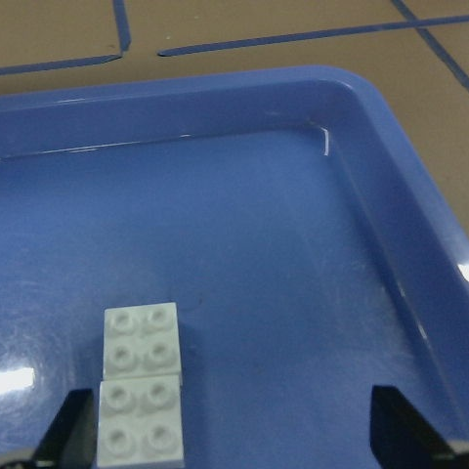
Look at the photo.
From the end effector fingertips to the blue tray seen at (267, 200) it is 13.4 centimeters.
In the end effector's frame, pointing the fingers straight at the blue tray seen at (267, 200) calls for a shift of 2.9 centimeters right and 6.5 centimeters up.
